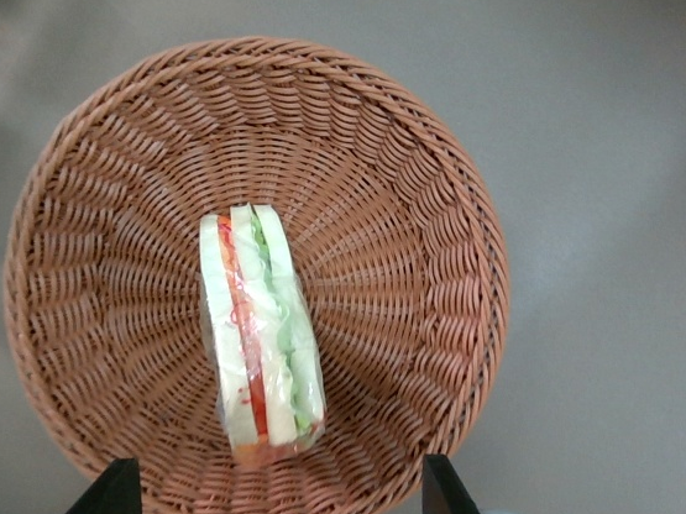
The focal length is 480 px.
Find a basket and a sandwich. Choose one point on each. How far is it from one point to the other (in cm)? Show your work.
Basket: pixel (409, 169), depth ≈ 28.9 cm
Sandwich: pixel (262, 336), depth ≈ 23.3 cm
Gap across the image ≈ 12.6 cm
Depth gap = 28.9 − 23.3 = 5.6 cm
Total distance = √(gap across the image² + depth gap²) = √(12.6² + 5.6²) = 13.8 cm
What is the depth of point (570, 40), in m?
0.309
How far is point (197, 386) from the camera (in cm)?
32.3
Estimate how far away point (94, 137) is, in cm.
28.0
